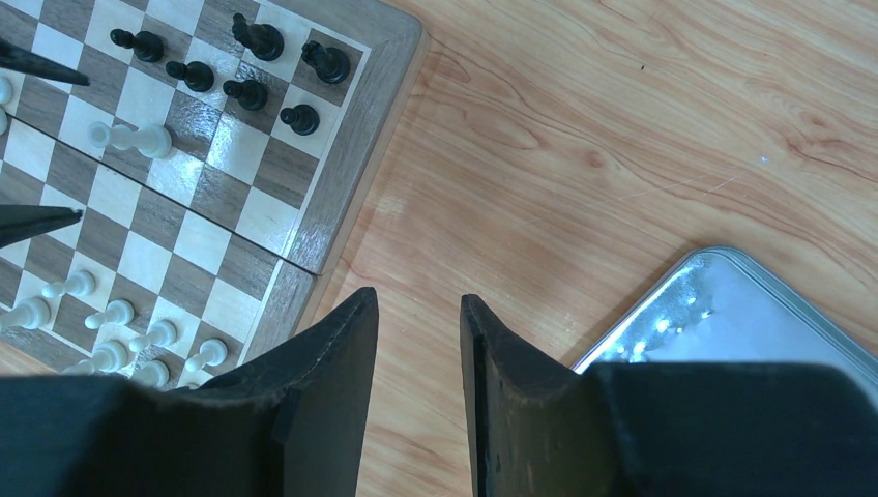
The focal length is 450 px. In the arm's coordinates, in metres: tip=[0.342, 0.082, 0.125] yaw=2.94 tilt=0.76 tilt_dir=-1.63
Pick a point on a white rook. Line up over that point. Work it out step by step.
White rook: pixel (150, 139)
Going straight down, the gripper lands at: (452, 254)
Gap right in the picture ≈ -0.165 m
Gap up in the picture ≈ 0.066 m
Picture right, in the arm's axes = (cos(yaw), sin(yaw)) = (cos(2.94), sin(2.94)) = (-0.980, 0.200)
Picture up, in the arm's axes = (-sin(yaw), cos(yaw)) = (-0.200, -0.980)
Move = gap right * picture right + gap up * picture up = -0.165 * (-0.980, 0.200) + 0.066 * (-0.200, -0.980) = (0.149, -0.098) m
New position = tip + move = (0.342, 0.082) + (0.149, -0.098) = (0.491, -0.016) m
Distance to move = sqrt(0.149^2 + (-0.098)^2) = 0.178 m
Lined up before the move (within 0.02 m)? 0.178 >= 0.02, so no
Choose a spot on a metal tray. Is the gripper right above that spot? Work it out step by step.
Metal tray: pixel (721, 313)
Going straight down, the gripper lands at: (452, 254)
Gap right in the picture ≈ 0.145 m
Gap up in the picture ≈ -0.030 m
Picture right, in the arm's axes = (cos(yaw), sin(yaw)) = (cos(2.94), sin(2.94)) = (-0.980, 0.200)
Picture up, in the arm's axes = (-sin(yaw), cos(yaw)) = (-0.200, -0.980)
Move = gap right * picture right + gap up * picture up = 0.145 * (-0.980, 0.200) + (-0.030) * (-0.200, -0.980) = (-0.136, 0.058) m
New position = tip + move = (0.342, 0.082) + (-0.136, 0.058) = (0.206, 0.140) m
Distance to move = sqrt((-0.136)^2 + 0.058^2) = 0.148 m
Lined up (within 0.02 m)? 0.148 >= 0.02, so no
